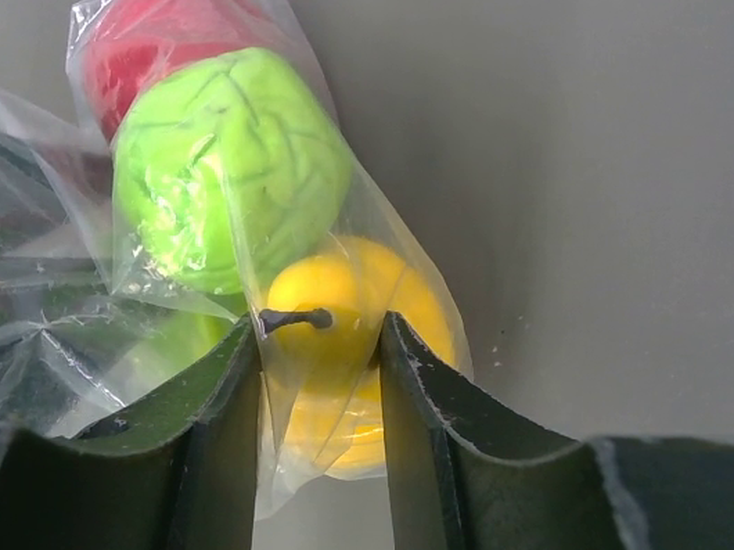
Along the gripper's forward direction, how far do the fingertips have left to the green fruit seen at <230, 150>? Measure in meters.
The green fruit seen at <230, 150> is 0.029 meters ahead.
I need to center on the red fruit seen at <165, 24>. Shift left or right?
I'm going with left.
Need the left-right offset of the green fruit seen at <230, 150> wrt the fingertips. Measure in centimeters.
2.4 centimeters to the left.
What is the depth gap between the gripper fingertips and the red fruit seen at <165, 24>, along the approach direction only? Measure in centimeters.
10.4 centimeters ahead.
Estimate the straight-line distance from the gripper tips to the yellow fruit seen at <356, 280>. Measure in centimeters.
The fingertips are 1.7 centimeters from the yellow fruit seen at <356, 280>.
